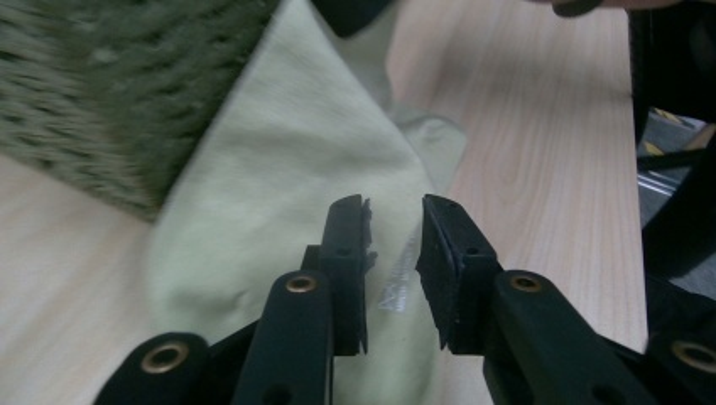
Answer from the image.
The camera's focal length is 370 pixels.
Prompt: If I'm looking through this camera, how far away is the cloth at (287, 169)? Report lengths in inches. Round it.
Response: 5 inches

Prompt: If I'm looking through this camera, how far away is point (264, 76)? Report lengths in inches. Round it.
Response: 4 inches

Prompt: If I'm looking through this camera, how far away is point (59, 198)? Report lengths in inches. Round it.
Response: 6 inches

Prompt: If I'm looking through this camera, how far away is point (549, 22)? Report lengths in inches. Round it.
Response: 12 inches

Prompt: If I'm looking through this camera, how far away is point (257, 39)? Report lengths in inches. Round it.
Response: 6 inches

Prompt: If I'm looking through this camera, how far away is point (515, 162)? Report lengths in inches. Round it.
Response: 8 inches

